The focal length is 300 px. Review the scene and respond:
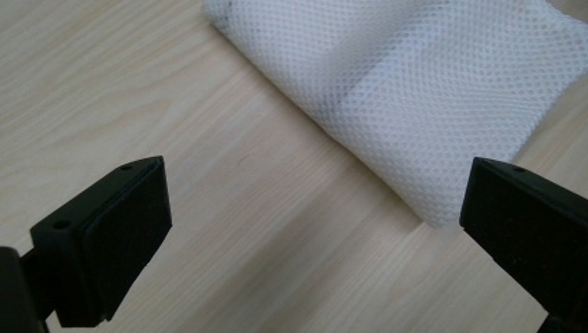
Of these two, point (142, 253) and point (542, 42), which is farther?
point (542, 42)

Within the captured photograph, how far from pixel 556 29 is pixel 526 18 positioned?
0.056 feet

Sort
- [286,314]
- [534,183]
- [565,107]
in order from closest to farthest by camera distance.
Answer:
[534,183]
[286,314]
[565,107]

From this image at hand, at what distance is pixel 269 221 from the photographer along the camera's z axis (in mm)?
167

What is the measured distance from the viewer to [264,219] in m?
0.167

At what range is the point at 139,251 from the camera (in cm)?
7.6

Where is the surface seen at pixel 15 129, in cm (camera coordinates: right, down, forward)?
(-15.9, -2.1, 17.1)

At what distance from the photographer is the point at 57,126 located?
17.3 cm

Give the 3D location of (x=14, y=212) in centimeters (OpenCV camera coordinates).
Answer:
(-14.8, 2.4, 15.8)

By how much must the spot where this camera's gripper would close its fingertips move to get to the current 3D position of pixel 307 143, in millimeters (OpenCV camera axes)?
(-2, -16, 71)

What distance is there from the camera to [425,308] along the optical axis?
16.0cm

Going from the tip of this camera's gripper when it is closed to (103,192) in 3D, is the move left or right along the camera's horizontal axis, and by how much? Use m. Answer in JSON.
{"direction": "left", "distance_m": 0.054}

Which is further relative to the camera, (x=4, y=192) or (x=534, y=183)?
(x=4, y=192)

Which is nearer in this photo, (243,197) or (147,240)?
(147,240)

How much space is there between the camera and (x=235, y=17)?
18.8 centimetres

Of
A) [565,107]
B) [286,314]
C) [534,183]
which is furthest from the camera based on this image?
[565,107]

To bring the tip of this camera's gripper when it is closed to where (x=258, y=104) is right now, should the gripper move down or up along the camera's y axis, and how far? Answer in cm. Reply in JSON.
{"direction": "up", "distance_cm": 4.0}

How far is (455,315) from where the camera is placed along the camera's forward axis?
16.0 cm

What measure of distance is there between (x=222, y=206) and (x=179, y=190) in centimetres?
2.6

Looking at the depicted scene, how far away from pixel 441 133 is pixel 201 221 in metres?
0.139

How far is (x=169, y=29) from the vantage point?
19.8cm

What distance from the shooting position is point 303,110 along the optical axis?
181mm

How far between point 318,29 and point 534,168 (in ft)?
0.533

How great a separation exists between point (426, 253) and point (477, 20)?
0.141m

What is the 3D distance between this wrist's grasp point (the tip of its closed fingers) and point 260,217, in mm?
68

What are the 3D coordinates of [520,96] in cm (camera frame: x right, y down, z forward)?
(13.0, -4.0, 17.2)
